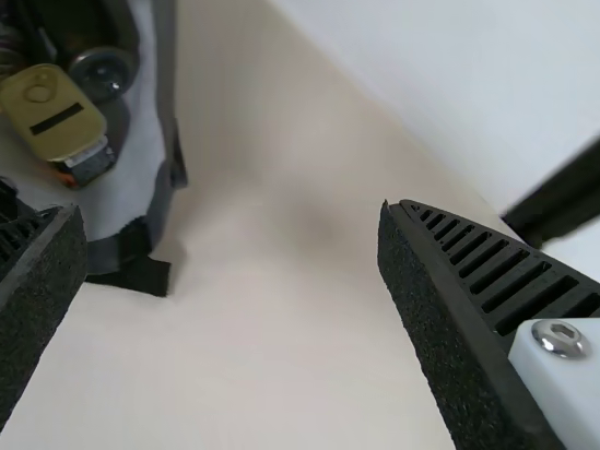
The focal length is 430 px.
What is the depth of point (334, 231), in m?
0.35
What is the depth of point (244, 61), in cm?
43.3
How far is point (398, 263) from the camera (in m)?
0.10
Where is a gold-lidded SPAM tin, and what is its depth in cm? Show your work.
Pixel: (51, 114)
Edges: (19, 73), (101, 174)
Span in pixels = sqrt((101 - 19)^2 + (174 - 73)^2) = 130 px
True span ≈ 10.7 cm
Depth = focal length * true span / span in pixels = 430 * 10.7 / 130 = 35.4 cm
